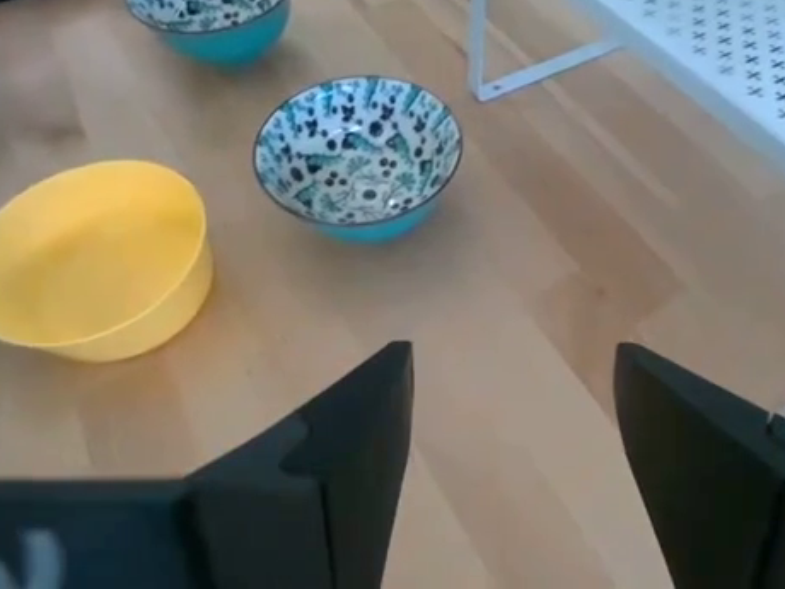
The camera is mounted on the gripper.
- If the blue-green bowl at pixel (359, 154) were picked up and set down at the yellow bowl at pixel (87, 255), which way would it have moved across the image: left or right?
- left
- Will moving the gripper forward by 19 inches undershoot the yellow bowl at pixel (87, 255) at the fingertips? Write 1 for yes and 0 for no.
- 0
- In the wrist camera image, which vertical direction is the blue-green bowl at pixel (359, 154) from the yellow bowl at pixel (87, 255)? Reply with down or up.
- up
